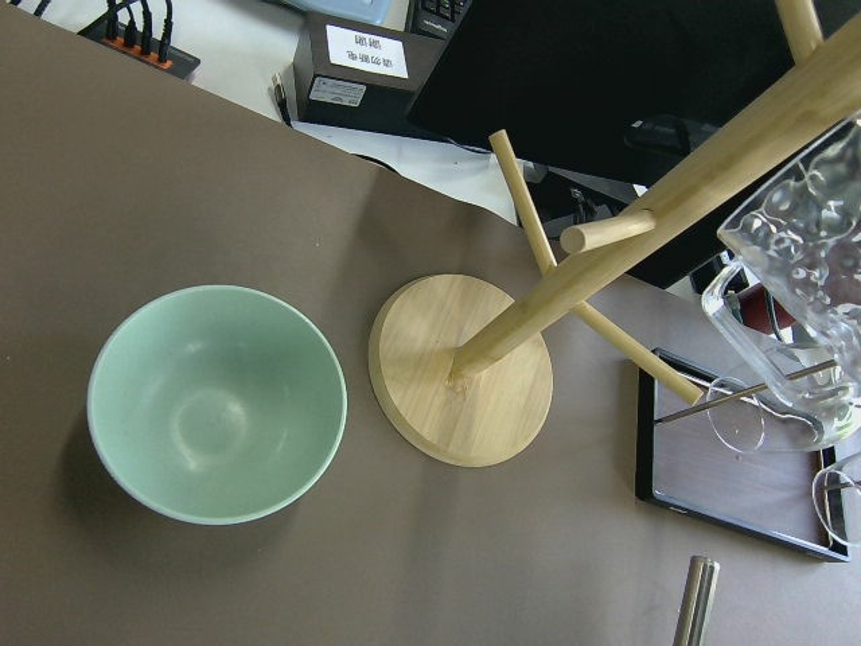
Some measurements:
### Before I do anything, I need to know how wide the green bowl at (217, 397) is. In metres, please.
Probably around 0.13 m.

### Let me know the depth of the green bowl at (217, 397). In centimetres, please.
Close to 38 cm.

